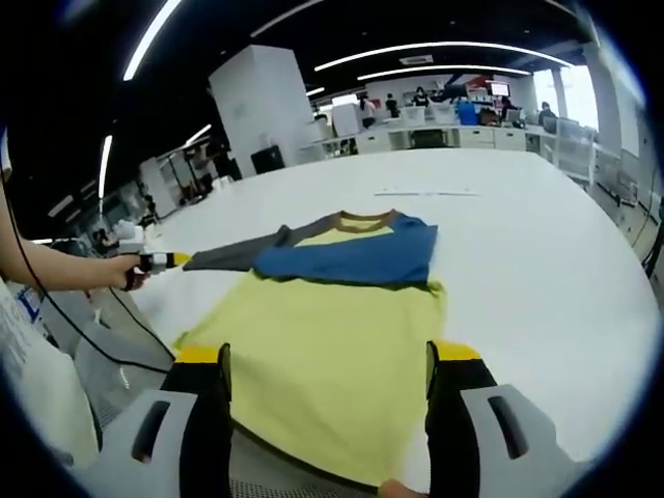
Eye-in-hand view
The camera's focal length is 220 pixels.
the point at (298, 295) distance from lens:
31.9 cm.
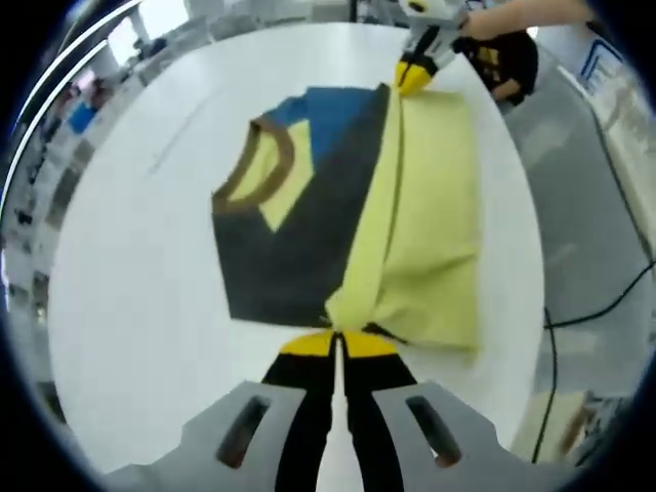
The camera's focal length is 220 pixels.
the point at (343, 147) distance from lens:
22.4 cm.
